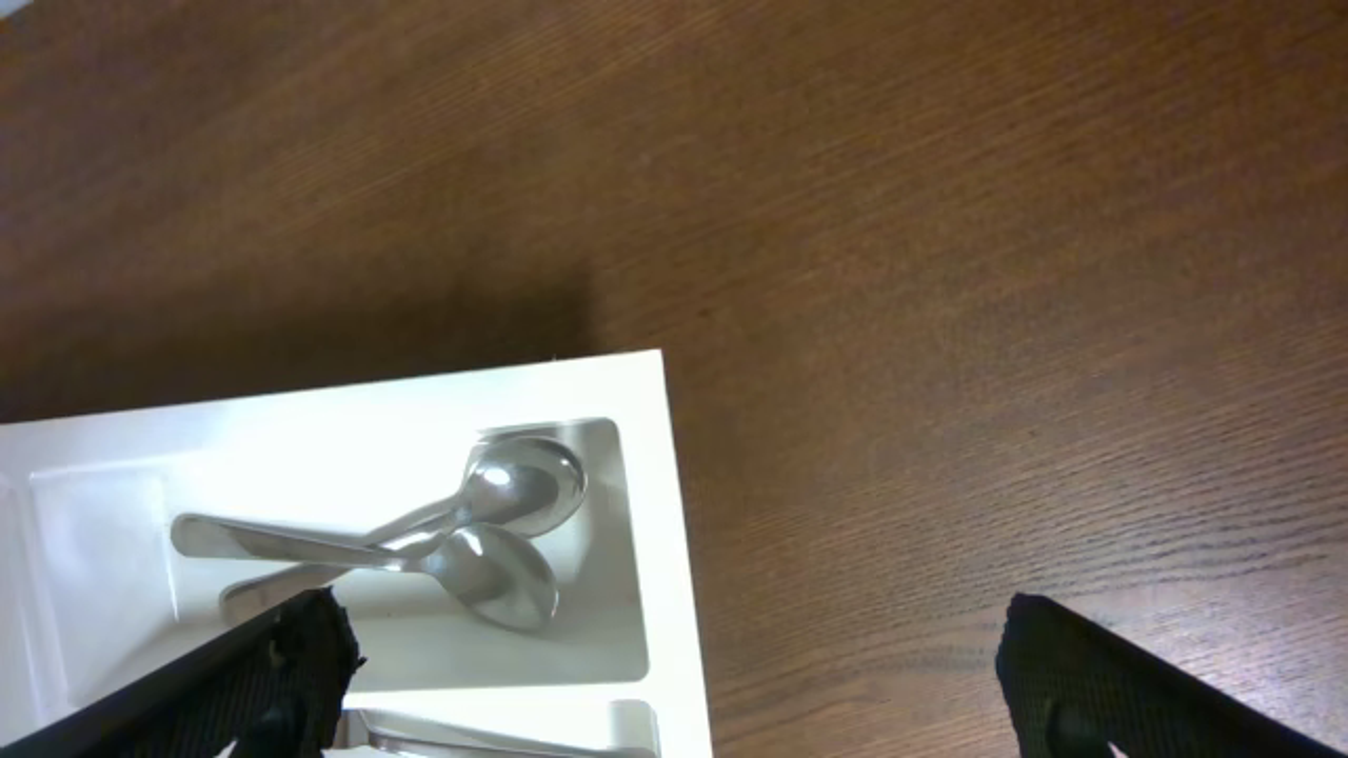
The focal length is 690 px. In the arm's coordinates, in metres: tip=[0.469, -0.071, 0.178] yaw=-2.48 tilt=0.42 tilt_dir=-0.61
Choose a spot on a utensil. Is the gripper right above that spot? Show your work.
Utensil: pixel (527, 483)
Going straight down, the gripper lands at: (729, 450)
Error right in the image ≈ -0.077 m
Error up in the image ≈ -0.013 m
Image right, in the arm's axes = (cos(yaw), sin(yaw)) = (cos(-2.48), sin(-2.48)) = (-0.789, -0.614)
Image up, in the arm's axes = (-sin(yaw), cos(yaw)) = (0.614, -0.789)
Move = error right * image right + error up * image up = -0.077 * (-0.789, -0.614) + (-0.013) * (0.614, -0.789) = (0.053, 0.058) m
New position = tip + move = (0.469, -0.071) + (0.053, 0.058) = (0.522, -0.013) m
Distance to move = sqrt(0.053^2 + 0.058^2) = 0.079 m
Lined up (within 0.02 m)? 0.079 >= 0.02, so no
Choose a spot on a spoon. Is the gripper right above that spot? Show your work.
Spoon: pixel (479, 559)
Going straight down, the gripper lands at: (729, 450)
Error right in the image ≈ -0.100 m
Error up in the image ≈ -0.045 m
Image right, in the arm's axes = (cos(yaw), sin(yaw)) = (cos(-2.48), sin(-2.48)) = (-0.789, -0.614)
Image up, in the arm's axes = (-sin(yaw), cos(yaw)) = (0.614, -0.789)
Move = error right * image right + error up * image up = -0.100 * (-0.789, -0.614) + (-0.045) * (0.614, -0.789) = (0.051, 0.097) m
New position = tip + move = (0.469, -0.071) + (0.051, 0.097) = (0.520, 0.026) m
Distance to move = sqrt(0.051^2 + 0.097^2) = 0.110 m
Lined up (within 0.02 m)? 0.110 >= 0.02, so no
